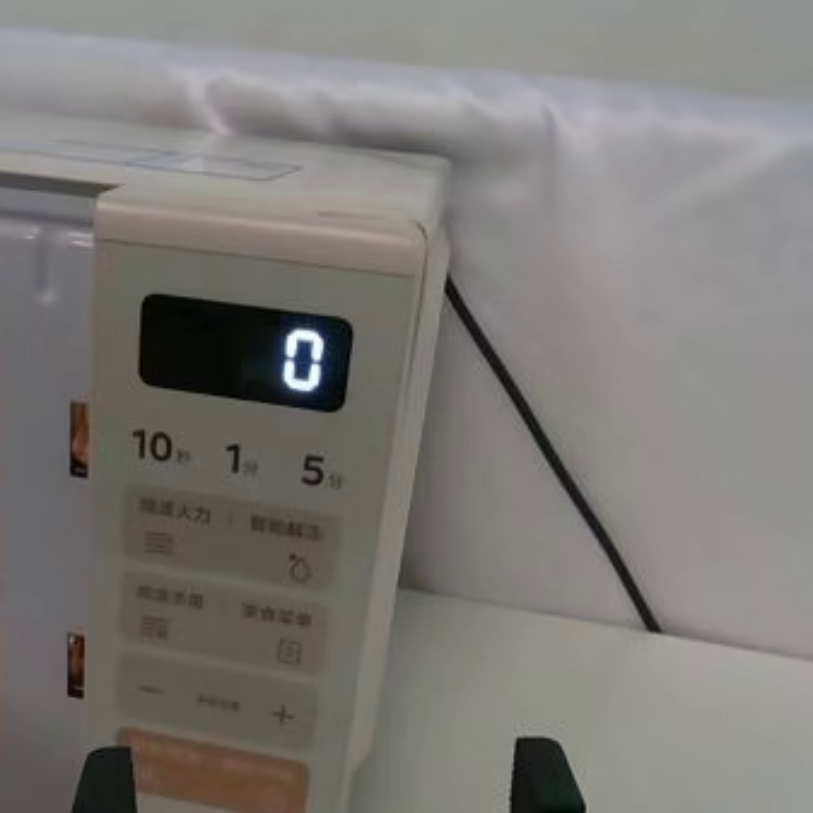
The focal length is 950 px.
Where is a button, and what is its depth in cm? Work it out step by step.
Location: (261, 710)
Opposite edges: (119, 683), (313, 719)
Size in pixels = √((313 - 119)² + (719 - 683)²) = 197 px
Real size ≈ 5.7 cm
Depth = focal length × real size / size in pixels = 950 × 5.7 / 197 = 27.5 cm
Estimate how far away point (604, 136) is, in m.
0.458
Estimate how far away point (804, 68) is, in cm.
50.4
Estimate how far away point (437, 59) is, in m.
0.537
